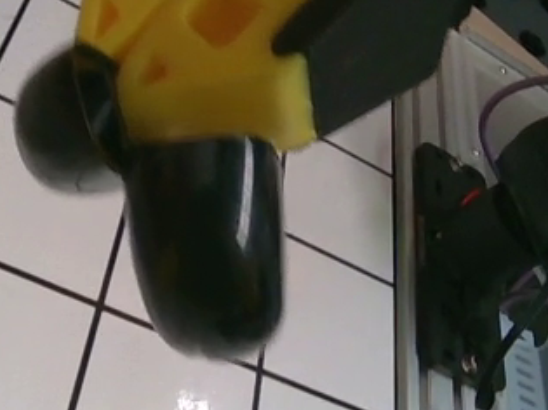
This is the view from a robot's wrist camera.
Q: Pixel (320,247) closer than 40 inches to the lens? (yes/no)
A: Yes
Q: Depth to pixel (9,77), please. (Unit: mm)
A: 385 millimetres or so.
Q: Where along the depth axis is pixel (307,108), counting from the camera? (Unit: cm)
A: The depth is 11.8 centimetres.
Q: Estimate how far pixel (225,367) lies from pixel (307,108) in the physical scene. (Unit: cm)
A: About 28.1 centimetres.
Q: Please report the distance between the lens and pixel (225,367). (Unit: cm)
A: It's 37.6 centimetres away.
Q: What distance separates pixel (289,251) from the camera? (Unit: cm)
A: Approximately 44.9 centimetres.
